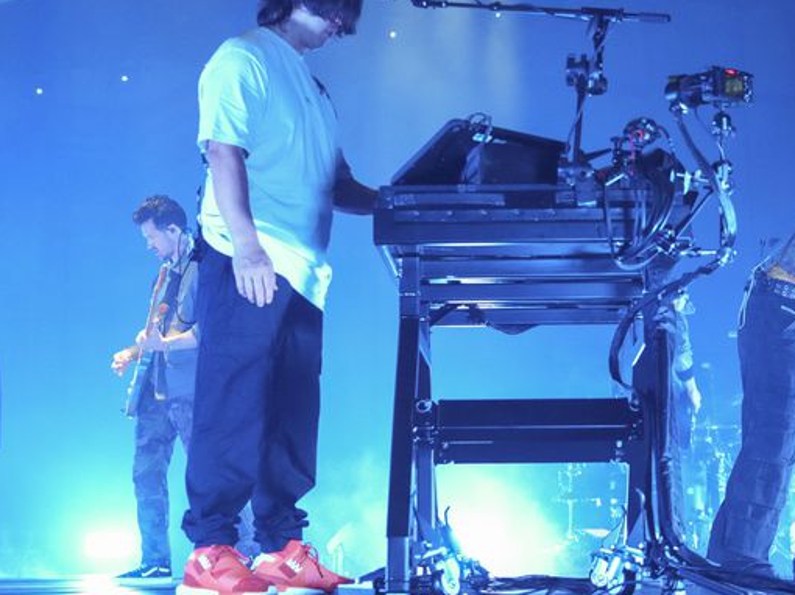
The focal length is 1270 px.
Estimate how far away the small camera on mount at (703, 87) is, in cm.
265.6
